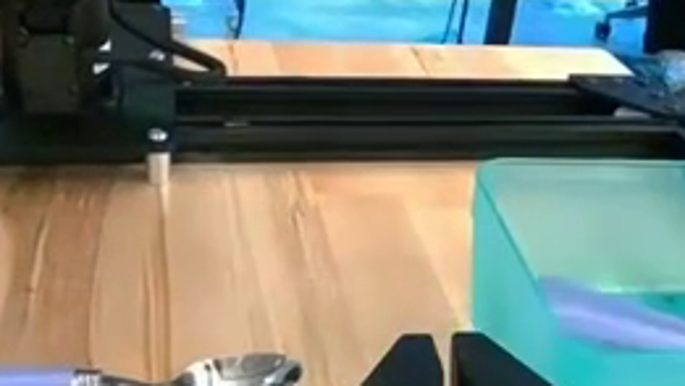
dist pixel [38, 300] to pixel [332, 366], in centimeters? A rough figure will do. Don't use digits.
Thirteen centimetres.
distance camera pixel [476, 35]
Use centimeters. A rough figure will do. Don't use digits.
Three hundred one centimetres.
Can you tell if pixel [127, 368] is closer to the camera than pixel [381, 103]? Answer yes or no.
Yes.
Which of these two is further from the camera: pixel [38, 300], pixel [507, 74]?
Pixel [507, 74].
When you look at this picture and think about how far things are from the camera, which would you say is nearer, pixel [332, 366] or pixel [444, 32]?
Pixel [332, 366].
